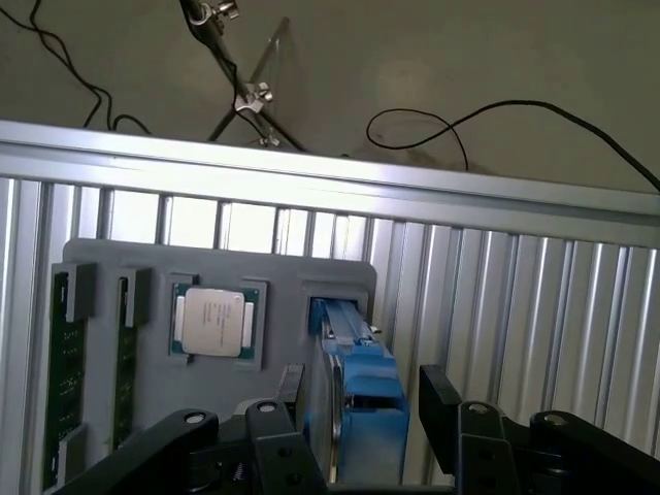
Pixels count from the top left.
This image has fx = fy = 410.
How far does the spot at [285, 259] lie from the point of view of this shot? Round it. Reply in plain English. The camera is 26 centimeters from the spot at [285, 259].
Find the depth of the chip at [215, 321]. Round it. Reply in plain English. 25 centimeters.
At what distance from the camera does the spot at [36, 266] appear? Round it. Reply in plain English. 27 centimeters or so.
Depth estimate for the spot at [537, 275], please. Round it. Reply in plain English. Close to 28 centimeters.
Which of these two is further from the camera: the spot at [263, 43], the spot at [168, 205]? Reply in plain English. The more distant is the spot at [263, 43].
